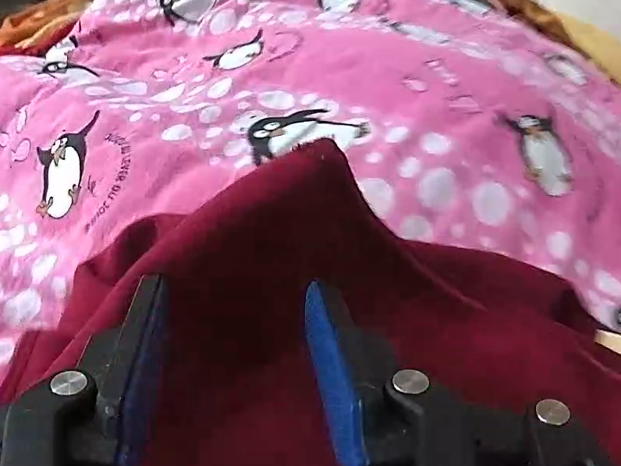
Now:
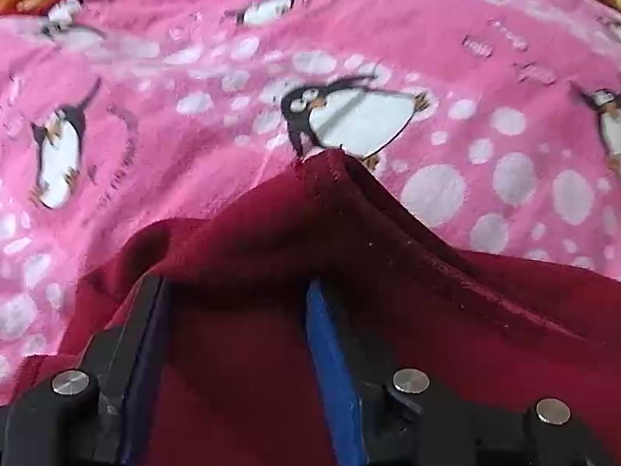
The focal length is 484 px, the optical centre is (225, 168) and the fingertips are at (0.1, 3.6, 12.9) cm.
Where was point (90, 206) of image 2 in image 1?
[91, 214]
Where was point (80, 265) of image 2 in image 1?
[82, 260]
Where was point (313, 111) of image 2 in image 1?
[273, 138]
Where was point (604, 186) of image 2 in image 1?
[522, 194]
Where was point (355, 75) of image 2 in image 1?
[309, 109]
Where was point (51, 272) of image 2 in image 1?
[56, 268]
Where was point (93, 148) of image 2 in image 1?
[92, 168]
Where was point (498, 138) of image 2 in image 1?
[426, 157]
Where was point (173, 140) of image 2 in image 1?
[159, 161]
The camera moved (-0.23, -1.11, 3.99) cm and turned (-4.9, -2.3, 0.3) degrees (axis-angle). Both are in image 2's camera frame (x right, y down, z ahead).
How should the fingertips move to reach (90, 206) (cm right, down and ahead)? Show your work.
Same point in image 1: (91, 214)
Lens distortion: small
Corrected for the turn = (91, 214) rotated by (4.9, 2.3, -0.3) degrees = (112, 173)
Parallax in y = 173 − 206 = -33 px
Pixels from centre = 173 − 168 = 5 px
Depth = (focal length × move down − pixels from centre × move ahead) ÷ parallax = (484 × (-1.11) − 5 × 3.99) ÷ (-33) = (-537.24 − 19.95) ÷ (-33) = -557.19 ÷ (-33) = 16.9 cm
Right of the camera ≈ -4.9 cm
Down from the camera ≈ 1.4 cm
Offset = (right, down, depth) − fingertips = (-4.9, 1.4, 16.9) − (0.1, 3.6, 12.9) = (-5.0, -2.2, 4.0) cm
Would closing now pinch that exact spot? no
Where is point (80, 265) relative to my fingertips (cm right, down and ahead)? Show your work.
Same point in image 1: (82, 260)
Lens distortion: small
Corrected for the turn = (82, 260) rotated by (4.9, 2.3, -0.3) degrees = (105, 218)
Parallax in y = 218 − 265 = -47 px
Pixels from centre = 218 − 168 = 50 px
Depth = (focal length × move down − pixels from centre × move ahead) ÷ parallax = (484 × (-1.11) − 50 × 3.99) ÷ (-47) = (-537.24 − 199.5) ÷ (-47) = -736.74 ÷ (-47) = 15.7 cm
Right of the camera ≈ -4.9 cm
Down from the camera ≈ 3.3 cm
Offset = (right, down, depth) − fingertips = (-4.9, 3.3, 15.7) − (0.1, 3.6, 12.9) = (-5.0, -0.3, 2.8) cm
Would closing now pinch that exact spot? no
